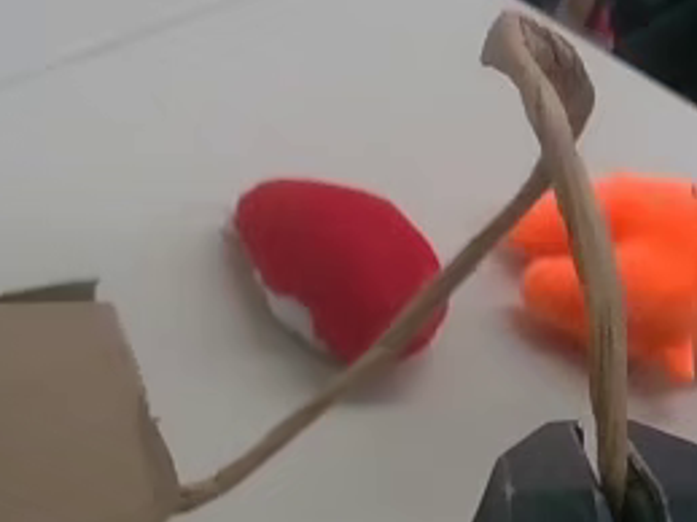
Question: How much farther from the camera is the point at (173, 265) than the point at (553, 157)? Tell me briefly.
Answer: I'd say 28.8 centimetres.

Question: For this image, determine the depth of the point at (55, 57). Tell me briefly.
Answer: It's roughly 43.5 centimetres from the lens.

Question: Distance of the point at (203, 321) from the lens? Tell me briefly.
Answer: Depth: 33.8 centimetres.

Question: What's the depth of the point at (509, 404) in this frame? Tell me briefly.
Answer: It's roughly 35.2 centimetres from the lens.

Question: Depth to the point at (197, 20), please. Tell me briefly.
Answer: That's 50.6 centimetres.

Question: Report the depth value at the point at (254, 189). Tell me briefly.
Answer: 37.9 centimetres.

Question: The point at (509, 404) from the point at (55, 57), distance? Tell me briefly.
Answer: They're about 22.4 centimetres apart.

